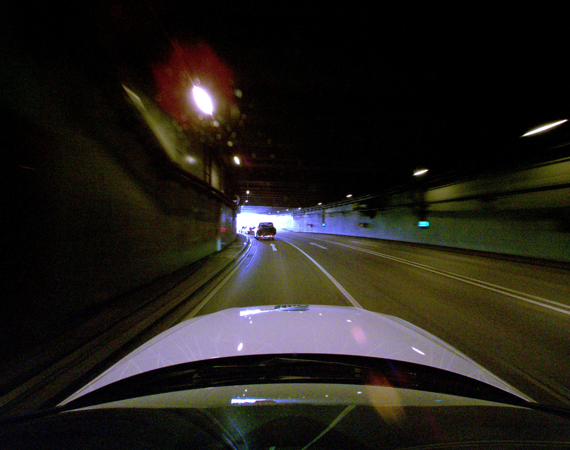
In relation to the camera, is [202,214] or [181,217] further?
[202,214]

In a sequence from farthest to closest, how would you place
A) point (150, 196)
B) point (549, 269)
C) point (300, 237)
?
point (300, 237) → point (549, 269) → point (150, 196)

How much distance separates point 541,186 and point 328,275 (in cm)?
896

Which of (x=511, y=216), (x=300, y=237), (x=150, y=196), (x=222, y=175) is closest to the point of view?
(x=150, y=196)

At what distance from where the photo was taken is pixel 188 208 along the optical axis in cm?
768

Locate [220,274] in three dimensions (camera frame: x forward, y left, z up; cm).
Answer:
(671, 217, -159)

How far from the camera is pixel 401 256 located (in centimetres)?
960

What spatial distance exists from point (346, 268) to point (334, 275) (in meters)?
1.10

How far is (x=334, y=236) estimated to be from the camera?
2473 centimetres

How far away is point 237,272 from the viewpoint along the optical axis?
7.04m

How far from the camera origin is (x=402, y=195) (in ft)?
55.1

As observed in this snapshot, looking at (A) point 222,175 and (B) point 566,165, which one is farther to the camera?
(A) point 222,175

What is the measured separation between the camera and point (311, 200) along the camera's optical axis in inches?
1191

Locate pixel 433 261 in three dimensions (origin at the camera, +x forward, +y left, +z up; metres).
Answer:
(8.10, -5.49, -1.42)

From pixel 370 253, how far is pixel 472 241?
536 centimetres

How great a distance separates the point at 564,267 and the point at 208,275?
10729mm

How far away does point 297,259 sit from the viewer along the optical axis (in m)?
9.53

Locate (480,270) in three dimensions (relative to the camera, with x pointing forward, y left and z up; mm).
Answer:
(6519, -5845, -1422)

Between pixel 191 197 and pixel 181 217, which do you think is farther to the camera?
pixel 191 197

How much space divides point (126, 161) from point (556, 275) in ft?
36.3

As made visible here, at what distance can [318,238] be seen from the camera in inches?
855

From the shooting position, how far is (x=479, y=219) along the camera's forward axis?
1060 cm

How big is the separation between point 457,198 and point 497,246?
113 inches
